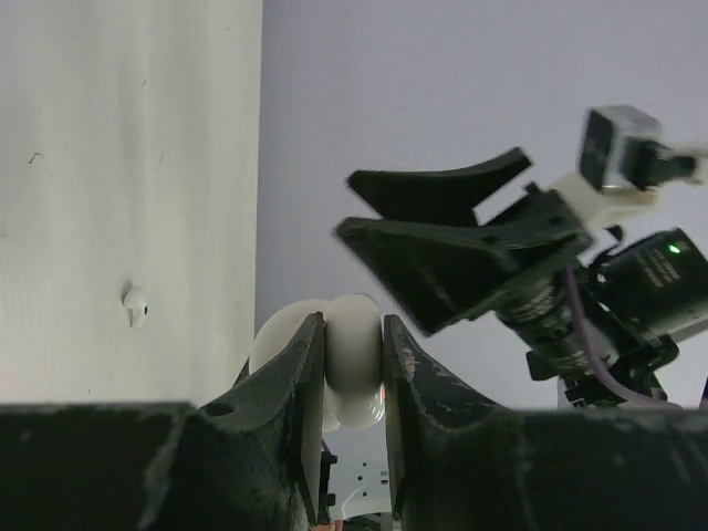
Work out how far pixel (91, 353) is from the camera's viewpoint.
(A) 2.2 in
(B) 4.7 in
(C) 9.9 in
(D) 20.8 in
(C)
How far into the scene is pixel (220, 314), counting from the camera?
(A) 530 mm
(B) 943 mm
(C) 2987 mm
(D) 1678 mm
(A)
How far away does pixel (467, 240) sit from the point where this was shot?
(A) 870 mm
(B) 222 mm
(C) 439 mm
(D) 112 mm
(B)
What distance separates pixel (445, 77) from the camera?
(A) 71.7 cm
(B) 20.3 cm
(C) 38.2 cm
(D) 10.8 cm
(A)
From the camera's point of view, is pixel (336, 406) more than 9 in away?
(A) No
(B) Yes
(A)
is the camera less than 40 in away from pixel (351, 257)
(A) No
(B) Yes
(B)
